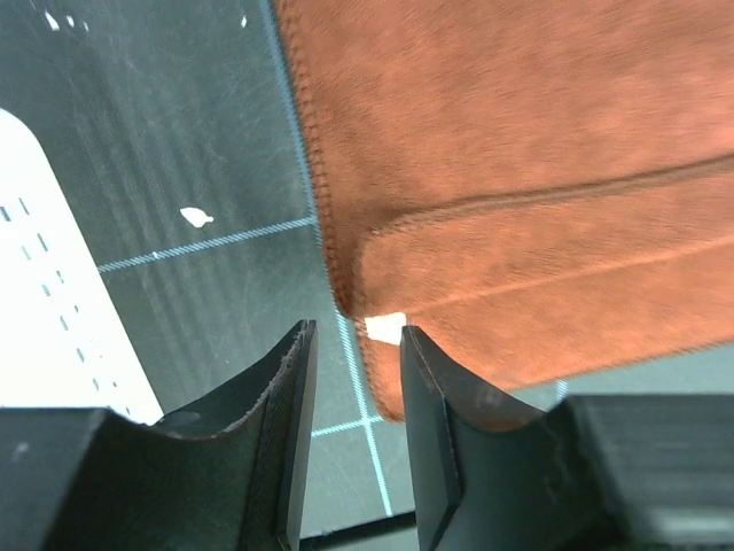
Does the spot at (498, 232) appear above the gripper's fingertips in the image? yes
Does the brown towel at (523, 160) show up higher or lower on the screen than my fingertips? higher
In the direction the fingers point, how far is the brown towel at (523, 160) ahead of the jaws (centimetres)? approximately 6.8 centimetres
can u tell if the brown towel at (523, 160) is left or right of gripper right
